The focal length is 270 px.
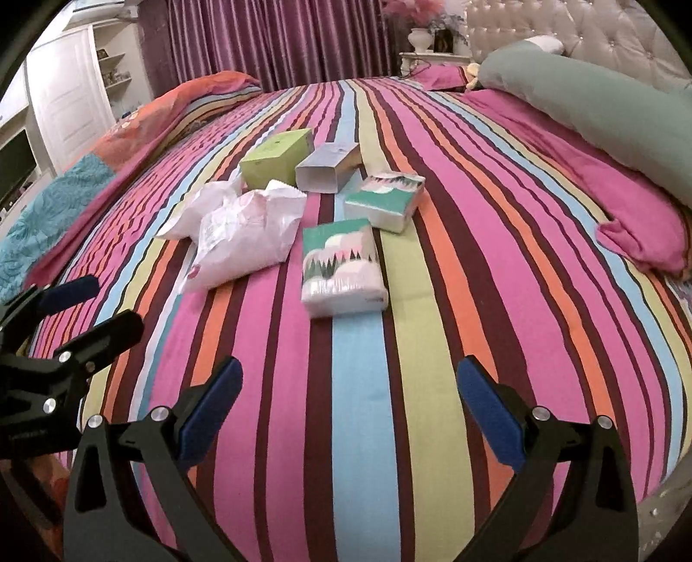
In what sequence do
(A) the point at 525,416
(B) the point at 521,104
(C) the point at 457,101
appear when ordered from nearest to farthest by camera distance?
(A) the point at 525,416 → (B) the point at 521,104 → (C) the point at 457,101

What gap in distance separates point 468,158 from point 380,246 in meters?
0.213

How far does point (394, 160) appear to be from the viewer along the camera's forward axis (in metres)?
0.307

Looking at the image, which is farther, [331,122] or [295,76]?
[295,76]

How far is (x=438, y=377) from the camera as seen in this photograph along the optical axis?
0.442 feet

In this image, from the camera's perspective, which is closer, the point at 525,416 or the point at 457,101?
the point at 525,416

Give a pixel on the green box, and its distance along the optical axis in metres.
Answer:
[277, 157], 0.246 metres

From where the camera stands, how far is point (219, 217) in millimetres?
193

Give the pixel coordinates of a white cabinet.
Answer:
[69,100]

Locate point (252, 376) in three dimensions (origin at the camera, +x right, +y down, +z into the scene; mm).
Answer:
(-60, 57, 146)

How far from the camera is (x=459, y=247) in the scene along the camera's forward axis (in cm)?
19.6

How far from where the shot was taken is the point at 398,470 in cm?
10.4

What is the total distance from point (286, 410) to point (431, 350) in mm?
89

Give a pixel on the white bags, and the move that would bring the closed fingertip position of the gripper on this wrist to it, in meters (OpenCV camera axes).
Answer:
(246, 233), offset (-0.080, -0.074, 0.058)

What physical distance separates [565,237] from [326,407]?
0.821 ft

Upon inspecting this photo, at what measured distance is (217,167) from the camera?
0.378 metres

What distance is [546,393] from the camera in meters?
0.114

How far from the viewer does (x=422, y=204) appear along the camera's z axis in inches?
9.36

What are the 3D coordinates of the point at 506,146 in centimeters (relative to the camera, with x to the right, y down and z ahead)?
(25.4, -22.4, 33.8)

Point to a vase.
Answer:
(421, 41)

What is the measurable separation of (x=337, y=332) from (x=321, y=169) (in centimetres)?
16.9
